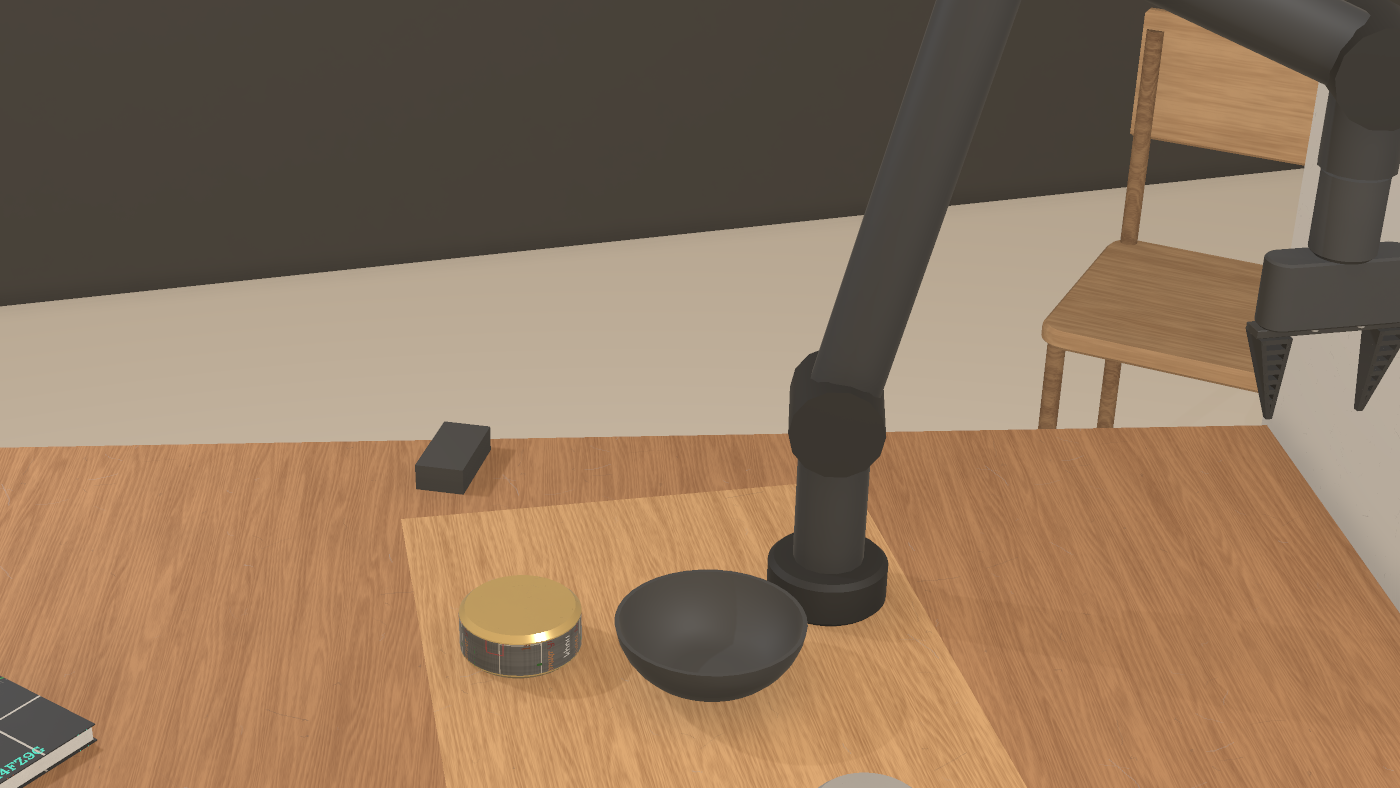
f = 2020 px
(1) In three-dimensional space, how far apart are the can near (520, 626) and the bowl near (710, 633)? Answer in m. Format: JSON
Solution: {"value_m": 0.14}
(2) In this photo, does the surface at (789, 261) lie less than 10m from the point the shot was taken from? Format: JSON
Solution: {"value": true}
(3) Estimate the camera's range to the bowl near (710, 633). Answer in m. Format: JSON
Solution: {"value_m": 1.42}
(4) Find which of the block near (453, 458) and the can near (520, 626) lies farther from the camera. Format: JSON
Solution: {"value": "block"}
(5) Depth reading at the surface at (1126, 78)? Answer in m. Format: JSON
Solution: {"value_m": 4.72}
